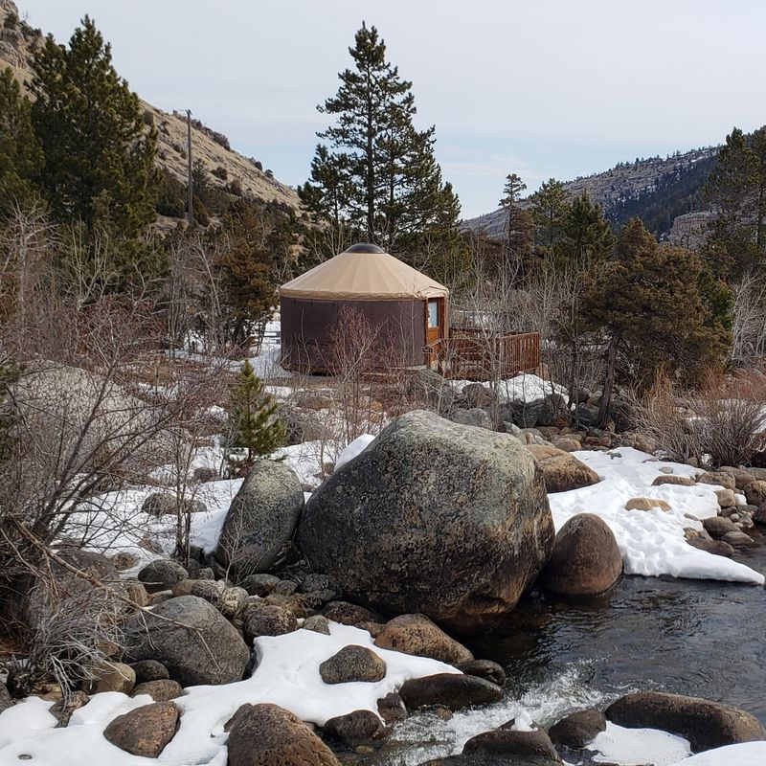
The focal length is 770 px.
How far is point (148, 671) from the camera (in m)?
6.336
